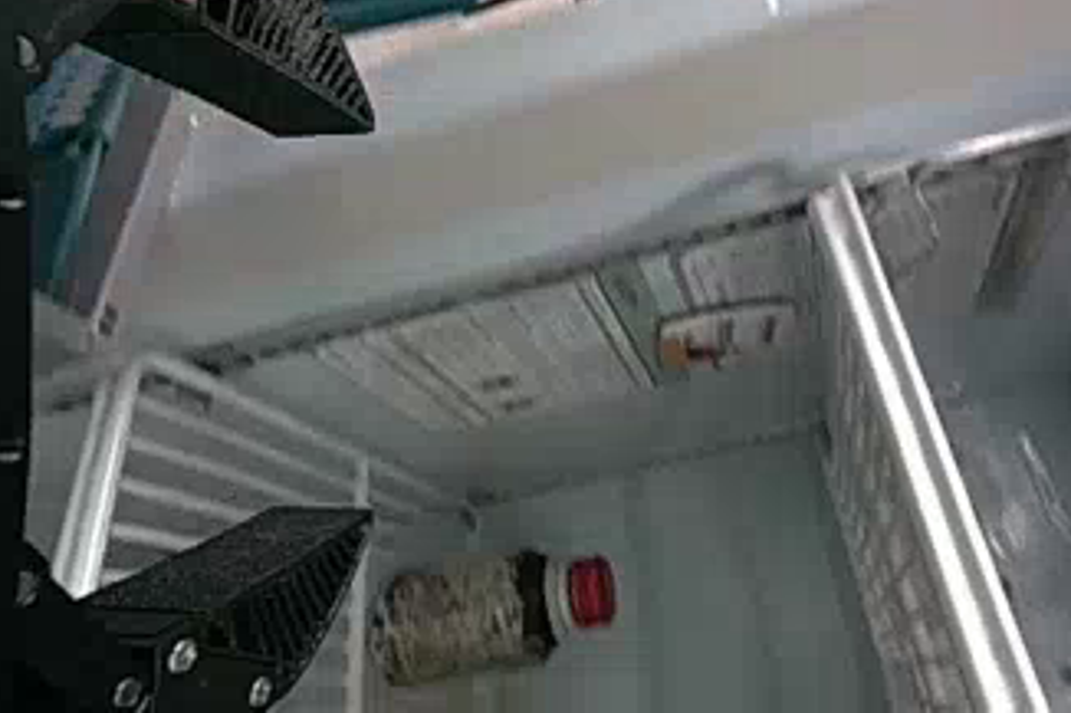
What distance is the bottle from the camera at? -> 36.9cm.
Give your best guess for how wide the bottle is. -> 5.6cm.
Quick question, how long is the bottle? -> 13.2cm.
